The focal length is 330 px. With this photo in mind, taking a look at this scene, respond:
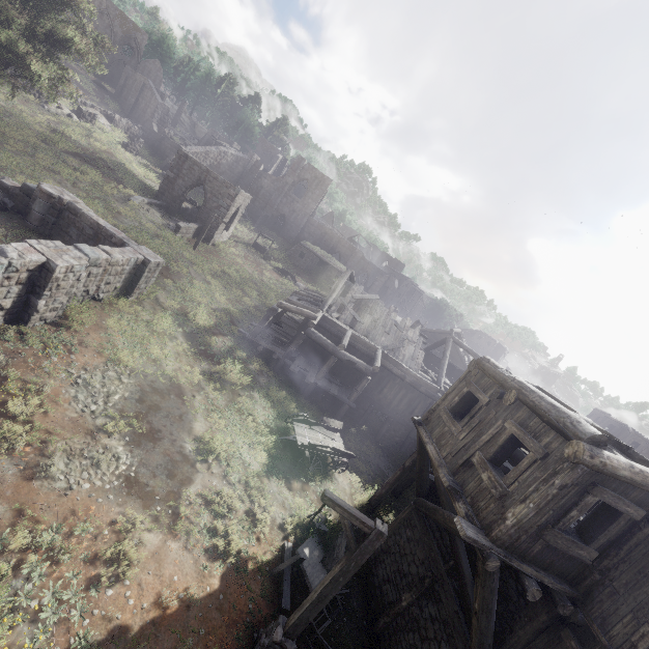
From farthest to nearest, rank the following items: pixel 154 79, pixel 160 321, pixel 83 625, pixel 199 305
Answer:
pixel 154 79 > pixel 199 305 > pixel 160 321 > pixel 83 625

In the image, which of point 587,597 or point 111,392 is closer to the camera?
point 587,597

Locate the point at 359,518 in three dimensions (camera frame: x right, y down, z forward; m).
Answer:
(0.71, 4.01, 6.87)

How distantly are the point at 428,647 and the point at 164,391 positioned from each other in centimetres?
1137

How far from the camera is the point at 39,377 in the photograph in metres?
9.73

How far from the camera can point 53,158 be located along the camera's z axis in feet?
72.8

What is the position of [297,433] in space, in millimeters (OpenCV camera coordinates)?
(-1223, 4832, 14677)

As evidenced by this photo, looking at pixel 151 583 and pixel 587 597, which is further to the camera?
pixel 151 583

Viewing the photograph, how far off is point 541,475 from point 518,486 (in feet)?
1.74

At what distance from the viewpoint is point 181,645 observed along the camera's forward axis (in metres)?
7.19

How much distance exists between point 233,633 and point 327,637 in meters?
2.99

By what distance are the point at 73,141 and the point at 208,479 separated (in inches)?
1133

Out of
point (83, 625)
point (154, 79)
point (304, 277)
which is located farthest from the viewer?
point (154, 79)

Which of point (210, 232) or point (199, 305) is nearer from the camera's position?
point (199, 305)

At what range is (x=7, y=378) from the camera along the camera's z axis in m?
9.09

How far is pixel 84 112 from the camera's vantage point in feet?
102

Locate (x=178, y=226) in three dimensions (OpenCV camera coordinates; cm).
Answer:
(-1118, -752, 2529)

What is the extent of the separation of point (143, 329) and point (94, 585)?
32.0 feet

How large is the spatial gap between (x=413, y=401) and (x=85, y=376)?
57.5 feet

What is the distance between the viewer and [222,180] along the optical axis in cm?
2904

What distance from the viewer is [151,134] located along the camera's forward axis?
4310 centimetres

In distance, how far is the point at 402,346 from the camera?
22.6 meters

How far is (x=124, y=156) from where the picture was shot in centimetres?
3265
